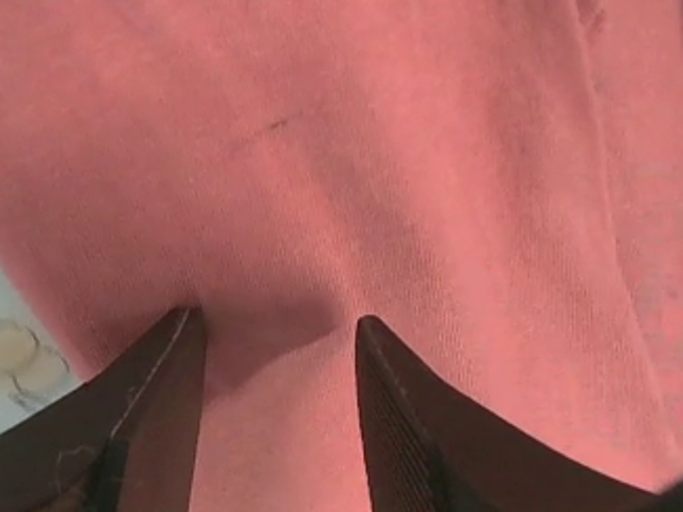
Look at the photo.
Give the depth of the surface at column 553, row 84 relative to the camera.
I'd estimate 16.1 cm.
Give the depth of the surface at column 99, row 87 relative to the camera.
I'd estimate 12.7 cm.
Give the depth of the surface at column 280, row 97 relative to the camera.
I'd estimate 14.0 cm.
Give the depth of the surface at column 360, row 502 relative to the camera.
I'd estimate 18.4 cm.
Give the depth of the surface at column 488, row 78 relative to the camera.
I'd estimate 15.6 cm.
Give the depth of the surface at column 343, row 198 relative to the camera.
I'd estimate 15.1 cm.
